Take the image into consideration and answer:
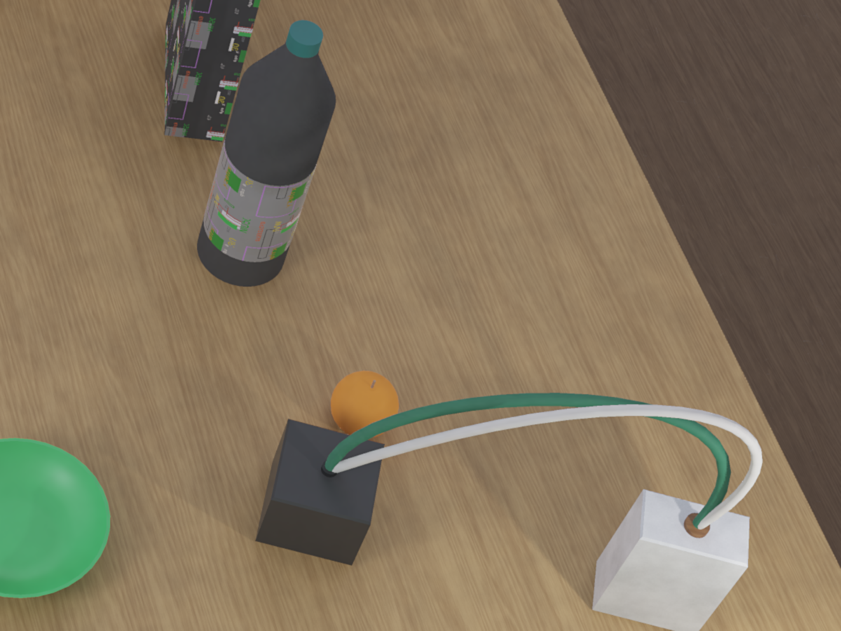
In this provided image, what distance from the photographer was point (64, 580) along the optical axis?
170.8cm

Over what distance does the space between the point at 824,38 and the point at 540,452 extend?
6.589 feet

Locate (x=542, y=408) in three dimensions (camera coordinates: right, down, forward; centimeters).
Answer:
(11.9, 9.1, 197.5)

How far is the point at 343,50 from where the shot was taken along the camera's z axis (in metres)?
2.197

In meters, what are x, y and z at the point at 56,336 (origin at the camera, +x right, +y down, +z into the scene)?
(-0.339, 0.019, 1.881)

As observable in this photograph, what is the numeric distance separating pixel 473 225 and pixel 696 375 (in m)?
0.276

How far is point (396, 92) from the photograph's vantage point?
7.150ft

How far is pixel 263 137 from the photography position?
71.01 inches

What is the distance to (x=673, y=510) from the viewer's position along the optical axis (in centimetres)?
177.6

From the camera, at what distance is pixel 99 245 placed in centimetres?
195.6

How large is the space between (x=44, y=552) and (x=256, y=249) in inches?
14.39

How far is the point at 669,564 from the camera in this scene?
1.774 meters

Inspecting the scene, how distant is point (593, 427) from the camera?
1978 millimetres

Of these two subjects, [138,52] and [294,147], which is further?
[138,52]

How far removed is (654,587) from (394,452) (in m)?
0.273

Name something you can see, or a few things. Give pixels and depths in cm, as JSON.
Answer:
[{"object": "bottle", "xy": [268, 160], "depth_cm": 182.4}]

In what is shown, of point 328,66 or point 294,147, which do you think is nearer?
point 294,147

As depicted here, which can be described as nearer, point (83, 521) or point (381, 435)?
point (83, 521)
